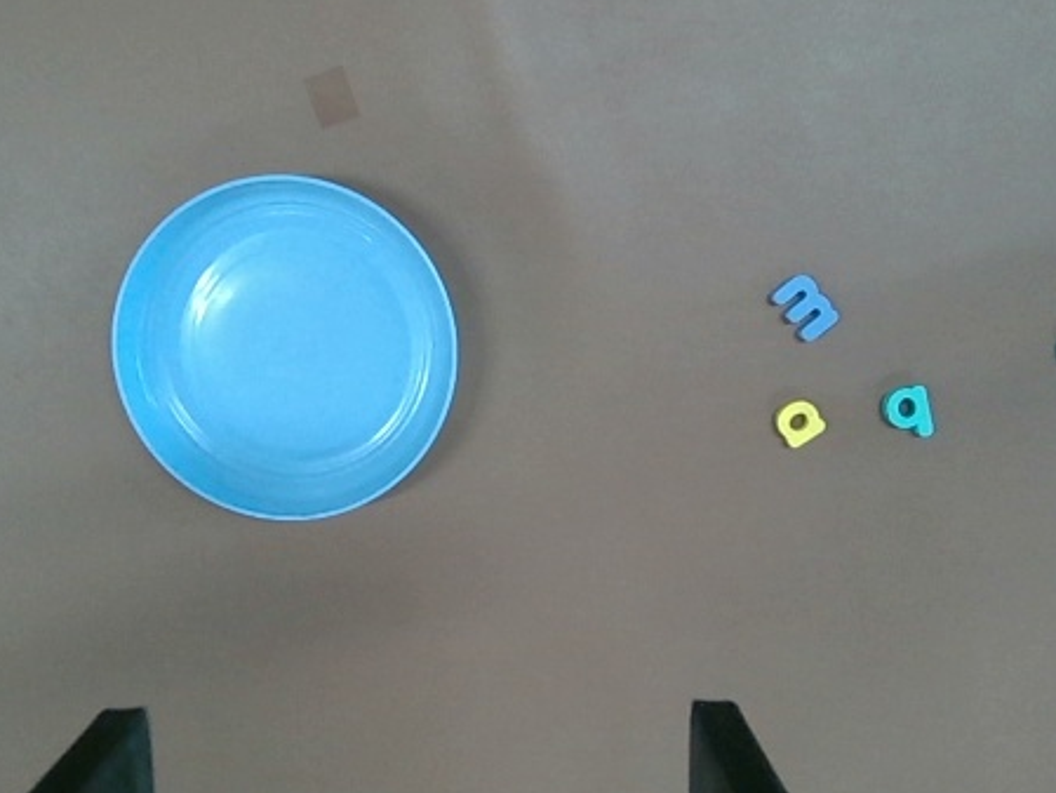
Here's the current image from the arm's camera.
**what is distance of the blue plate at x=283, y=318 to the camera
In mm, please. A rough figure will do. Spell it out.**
Five hundred thirty-five millimetres

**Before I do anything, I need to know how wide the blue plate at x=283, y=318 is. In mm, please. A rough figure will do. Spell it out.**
One hundred ninety-five millimetres

